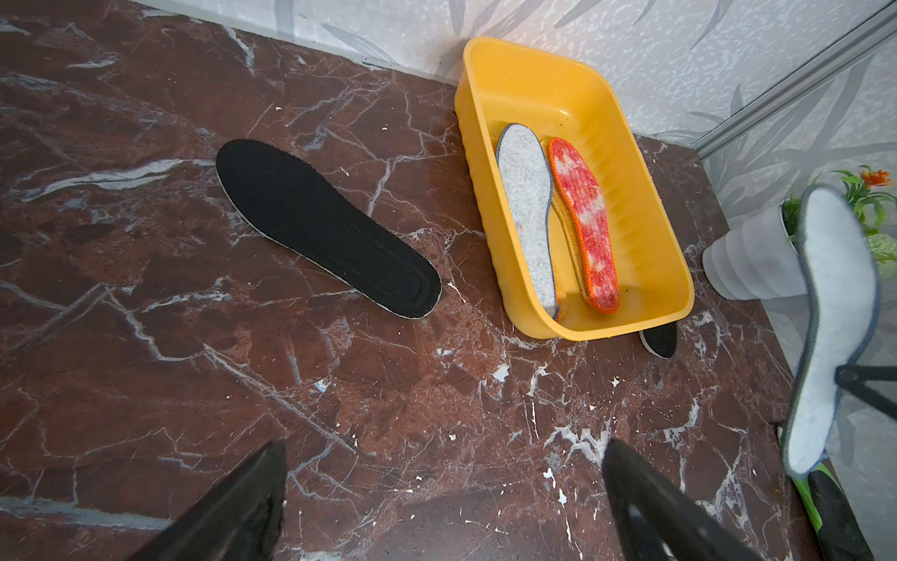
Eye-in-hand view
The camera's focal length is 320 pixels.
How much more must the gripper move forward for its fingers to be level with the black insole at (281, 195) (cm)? 23.1 cm
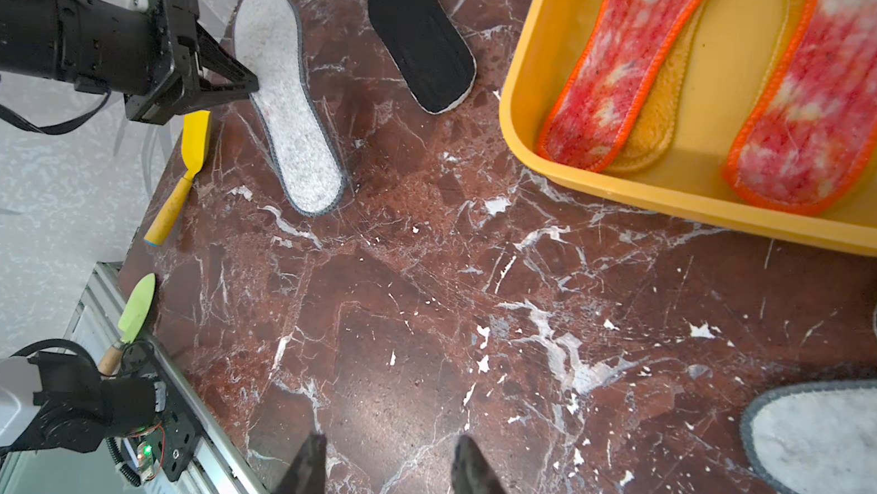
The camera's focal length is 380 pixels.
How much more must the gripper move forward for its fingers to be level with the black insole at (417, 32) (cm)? 38.2 cm
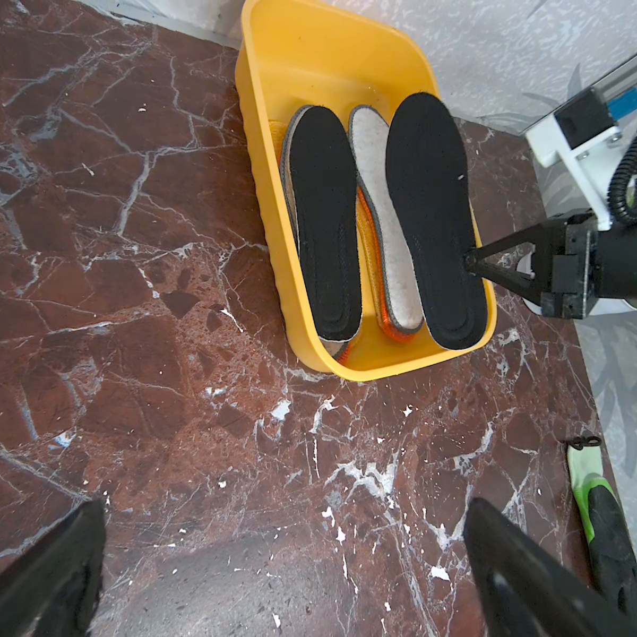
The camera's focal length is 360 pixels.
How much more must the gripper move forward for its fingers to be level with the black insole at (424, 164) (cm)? 31.2 cm
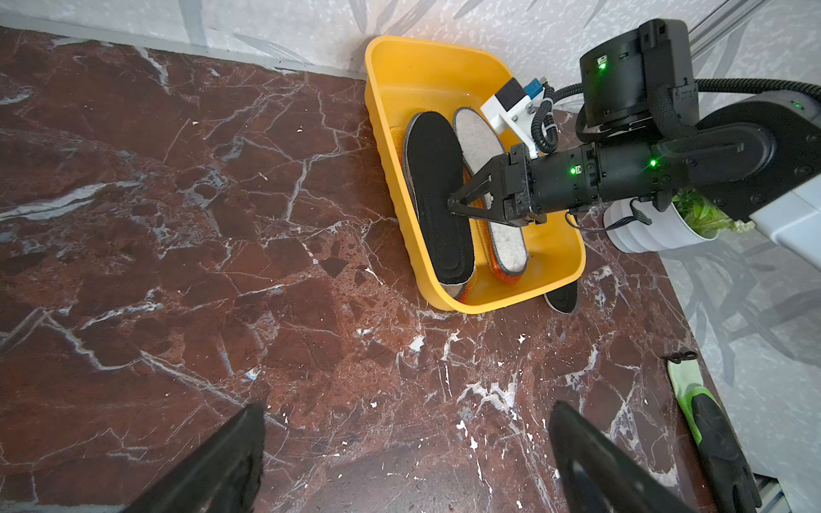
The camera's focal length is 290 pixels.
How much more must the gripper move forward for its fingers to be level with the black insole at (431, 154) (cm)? 34.2 cm
